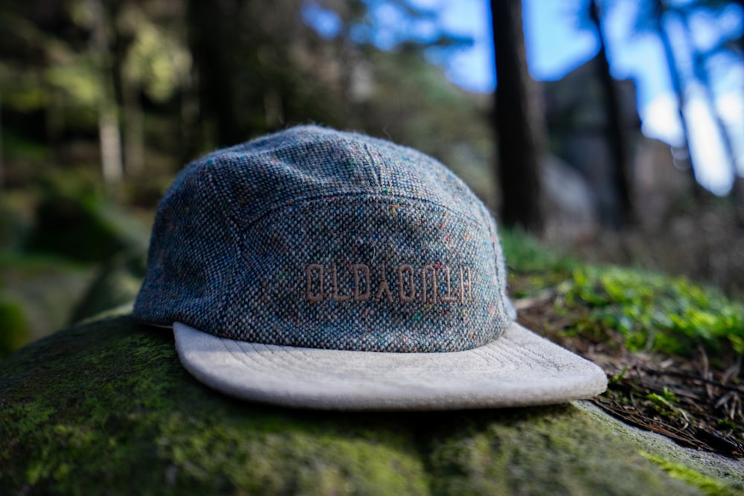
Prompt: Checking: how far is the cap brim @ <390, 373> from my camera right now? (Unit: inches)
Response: 11.2

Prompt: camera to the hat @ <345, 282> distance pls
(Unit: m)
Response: 0.325

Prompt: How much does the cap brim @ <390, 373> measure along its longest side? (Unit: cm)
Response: 17.1

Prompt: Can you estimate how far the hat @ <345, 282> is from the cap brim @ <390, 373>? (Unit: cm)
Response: 5.7

